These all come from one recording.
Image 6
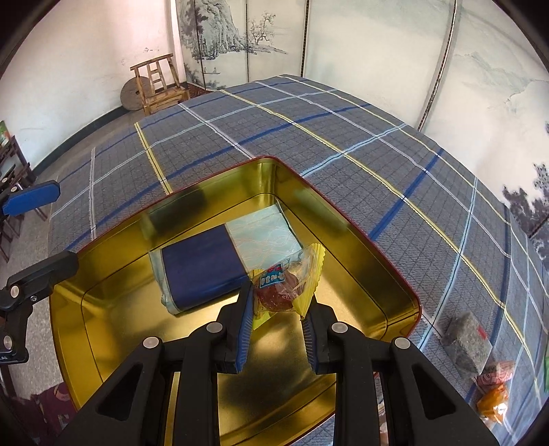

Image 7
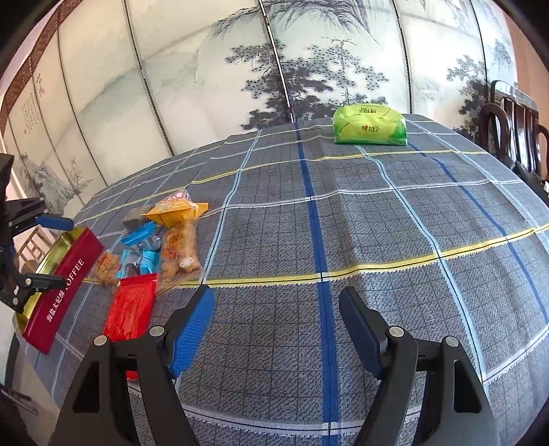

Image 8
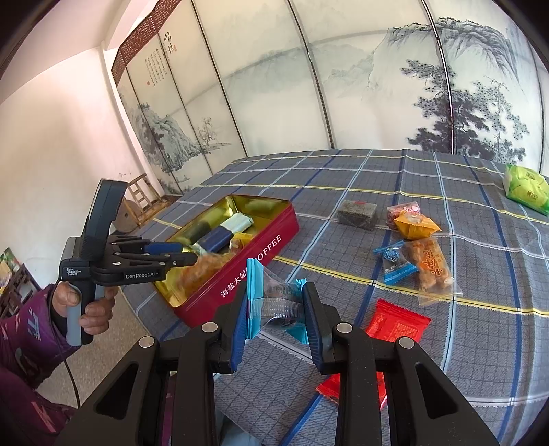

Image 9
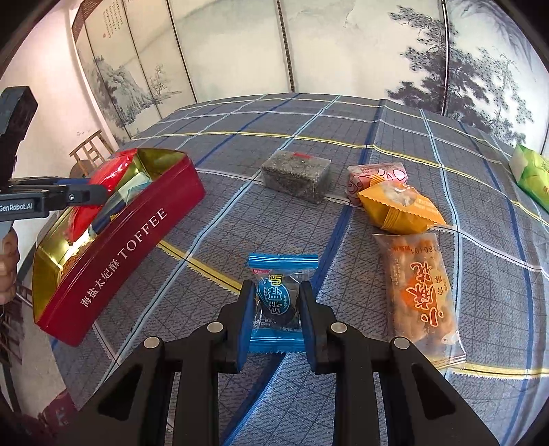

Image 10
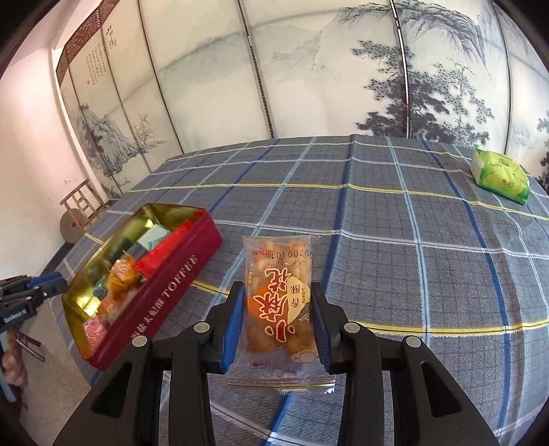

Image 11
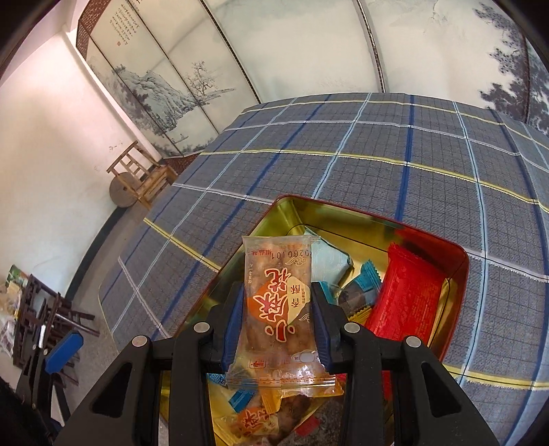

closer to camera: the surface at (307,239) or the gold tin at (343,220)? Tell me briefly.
Closer: the surface at (307,239)
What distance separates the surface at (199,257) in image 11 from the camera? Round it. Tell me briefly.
0.27 metres, roughly.
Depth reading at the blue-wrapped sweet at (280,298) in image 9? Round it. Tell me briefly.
Close to 0.11 metres.
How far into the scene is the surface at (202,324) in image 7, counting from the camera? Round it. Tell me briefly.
0.09 metres from the camera.
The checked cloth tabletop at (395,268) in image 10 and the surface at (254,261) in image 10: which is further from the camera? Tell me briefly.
The checked cloth tabletop at (395,268) in image 10.
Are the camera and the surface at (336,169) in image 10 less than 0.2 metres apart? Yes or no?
no
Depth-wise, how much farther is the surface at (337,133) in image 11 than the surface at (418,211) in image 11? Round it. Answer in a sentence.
My estimate is 0.14 metres.
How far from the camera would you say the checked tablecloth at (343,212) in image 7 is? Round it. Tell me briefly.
0.20 metres from the camera.
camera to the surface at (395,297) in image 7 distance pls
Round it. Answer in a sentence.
It's roughly 0.13 metres from the lens.
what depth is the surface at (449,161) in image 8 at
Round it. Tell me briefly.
Around 0.40 metres.
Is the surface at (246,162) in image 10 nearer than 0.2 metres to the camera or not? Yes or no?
no
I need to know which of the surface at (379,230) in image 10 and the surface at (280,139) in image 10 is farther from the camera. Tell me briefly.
Looks like the surface at (280,139) in image 10.
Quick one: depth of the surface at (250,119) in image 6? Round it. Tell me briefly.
0.32 metres or so.
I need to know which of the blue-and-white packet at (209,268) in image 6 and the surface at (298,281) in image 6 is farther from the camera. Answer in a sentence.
It would be the blue-and-white packet at (209,268) in image 6.
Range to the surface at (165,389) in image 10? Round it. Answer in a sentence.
It's about 0.13 metres away.
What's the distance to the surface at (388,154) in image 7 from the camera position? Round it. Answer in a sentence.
The surface at (388,154) in image 7 sits about 0.28 metres away.
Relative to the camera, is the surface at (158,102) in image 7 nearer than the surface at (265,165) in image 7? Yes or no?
no
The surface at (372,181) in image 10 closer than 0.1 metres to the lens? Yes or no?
no
